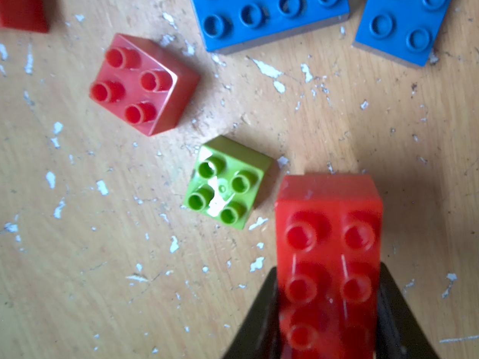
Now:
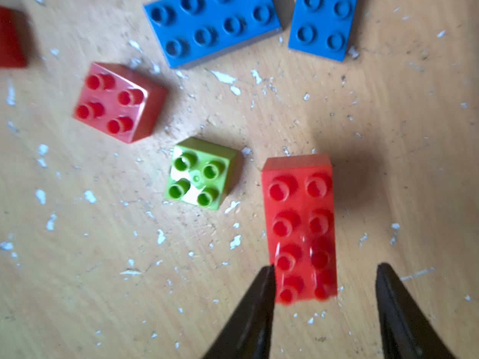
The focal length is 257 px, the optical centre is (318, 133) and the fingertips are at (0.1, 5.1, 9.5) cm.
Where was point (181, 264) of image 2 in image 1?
[193, 278]
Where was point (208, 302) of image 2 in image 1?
[218, 326]
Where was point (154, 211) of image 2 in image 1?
[170, 215]
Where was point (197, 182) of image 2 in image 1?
[222, 192]
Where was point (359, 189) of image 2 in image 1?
[413, 226]
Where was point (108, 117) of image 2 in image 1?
[128, 102]
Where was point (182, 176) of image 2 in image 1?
[206, 182]
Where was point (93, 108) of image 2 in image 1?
[112, 89]
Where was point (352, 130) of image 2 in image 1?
[415, 153]
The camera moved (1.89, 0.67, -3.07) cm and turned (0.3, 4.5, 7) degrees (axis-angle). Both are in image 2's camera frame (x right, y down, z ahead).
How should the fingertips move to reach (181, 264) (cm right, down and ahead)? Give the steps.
Same point in image 1: (193, 278)
Lens distortion: small
Without the rotation = (193, 278) rotated by (-0.3, -4.5, -7) degrees = (187, 302)
Disparity in y = 302 - 264 = 38 px
Pixels from centre = 302 - 133 = 169 px
Depth = (focal length * move down - pixels from centre * move ahead) / disparity = (257 * 0.67 - 169 * (-3.07)) / 38 = (172.19 - (-518.83)) / 38 = 691.02 / 38 = 18.2 cm
Right of the camera ~ -9.8 cm
Down from the camera ~ 8.6 cm
Offset = (right, down, depth) - fingertips = (-9.8, 8.6, 18.2) - (0.1, 5.1, 9.5) = (-9.9, 3.5, 8.7) cm
Is that point where the fingertips would close? no
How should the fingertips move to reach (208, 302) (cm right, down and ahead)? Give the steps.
Same point in image 1: (218, 326)
Lens distortion: small
Without the rotation = (218, 326) rotated by (-0.3, -4.5, -7) degrees = (219, 347)
Disparity in y = 347 - 302 = 45 px
Pixels from centre = 347 - 133 = 214 px
Depth = (focal length * move down - pixels from centre * move ahead) / disparity = (257 * 0.67 - 214 * (-3.07)) / 45 = (172.19 - (-656.98)) / 45 = 829.17 / 45 = 18.4 cm
Right of the camera ~ -7.9 cm
Down from the camera ~ 11.3 cm
Offset = (right, down, depth) - fingertips = (-7.9, 11.3, 18.4) - (0.1, 5.1, 9.5) = (-8.0, 6.2, 8.9) cm
Is that point where the fingertips would close? no
